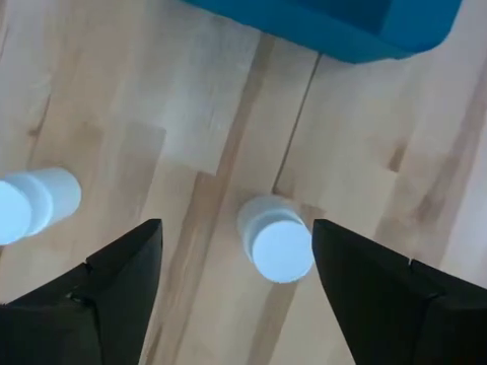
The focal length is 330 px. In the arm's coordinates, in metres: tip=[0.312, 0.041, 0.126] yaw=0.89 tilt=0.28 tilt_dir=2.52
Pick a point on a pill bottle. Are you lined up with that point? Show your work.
Pill bottle: pixel (276, 240)
Spot straight below the gripper: (232, 191)
Gap right in the image ≈ 0.022 m
Gap up in the image ≈ -0.019 m
Image right, in the arm's axes = (cos(yaw), sin(yaw)) = (cos(0.89), sin(0.89)) = (0.629, 0.777)
Image up, in the arm's axes = (-sin(yaw), cos(yaw)) = (-0.777, 0.629)
Move = gap right × image right + gap up × image up = 0.022 × (0.629, 0.777) + (-0.019) × (-0.777, 0.629) = (0.029, 0.005) m
New position = tip + move = (0.312, 0.041) + (0.029, 0.005) = (0.341, 0.046) m
Length of the move = √(0.029² + 0.005²) = 0.029 m
Lined up (within 0.02 m)? 0.029 ≥ 0.02, so no
